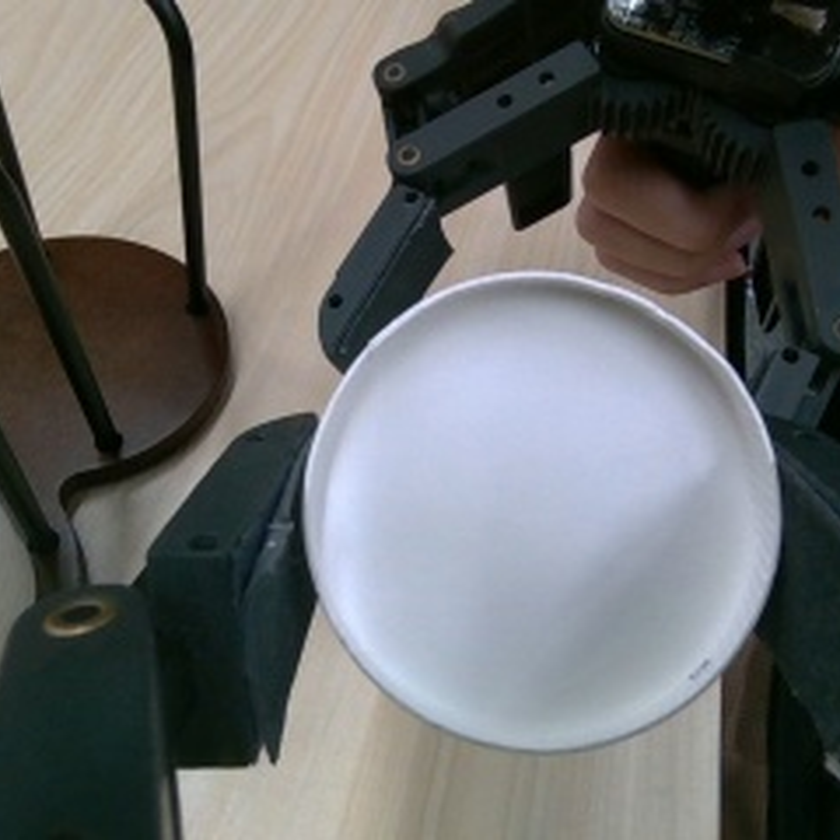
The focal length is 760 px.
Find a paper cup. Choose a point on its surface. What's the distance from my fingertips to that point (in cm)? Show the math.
Where the fingertips would meet: at (517, 471), depth ≈ 11.4 cm
Paper cup: at (540, 512), depth ≈ 8.5 cm
Forward = object depth - fingertip depth = 8.5 - 11.4 = -2.9 cm
Right of the fingertips ≈ 0.0 cm
Down from the fingertips ≈ 0.3 cm
Straight-line distance = √(forward² + right² + down²) = √((-2.9)² + 0.0² + 0.3²) = 2.9 cm
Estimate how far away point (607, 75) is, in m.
0.164
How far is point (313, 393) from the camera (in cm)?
28.5
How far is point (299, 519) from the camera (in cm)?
8.6
